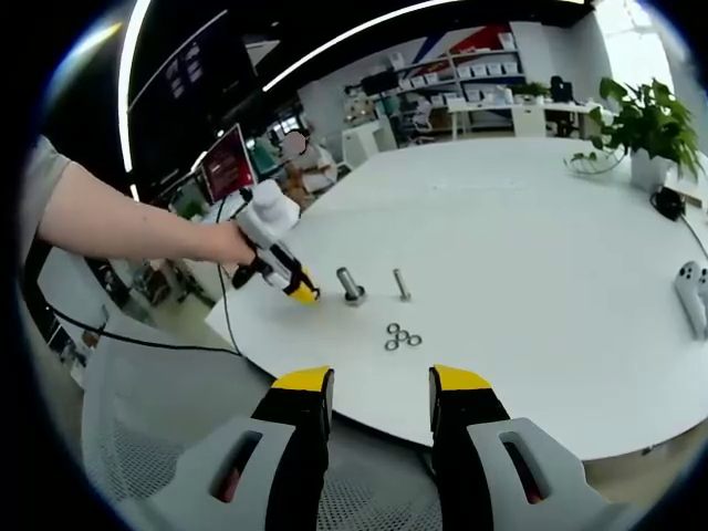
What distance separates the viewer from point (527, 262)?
0.318 meters

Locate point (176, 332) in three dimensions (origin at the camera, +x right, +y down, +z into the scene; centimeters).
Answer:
(-249.6, 85.2, 211.1)

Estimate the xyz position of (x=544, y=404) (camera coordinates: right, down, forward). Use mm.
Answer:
(183, 147, 164)

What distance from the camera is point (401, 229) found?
0.517m

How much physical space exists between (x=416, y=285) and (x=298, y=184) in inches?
99.45

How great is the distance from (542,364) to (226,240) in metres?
0.429

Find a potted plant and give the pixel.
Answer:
[642, 127]

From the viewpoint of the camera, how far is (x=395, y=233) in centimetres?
51.3

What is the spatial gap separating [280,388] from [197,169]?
17.387 feet

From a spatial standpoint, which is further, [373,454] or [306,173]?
[306,173]

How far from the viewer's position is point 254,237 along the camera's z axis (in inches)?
11.22

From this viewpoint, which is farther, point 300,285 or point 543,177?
point 543,177

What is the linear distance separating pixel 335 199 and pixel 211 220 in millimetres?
476

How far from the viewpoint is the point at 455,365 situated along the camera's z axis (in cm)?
24.8

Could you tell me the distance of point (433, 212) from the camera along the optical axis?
52.9cm

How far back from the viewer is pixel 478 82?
10.567 ft

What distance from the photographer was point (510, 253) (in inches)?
13.62
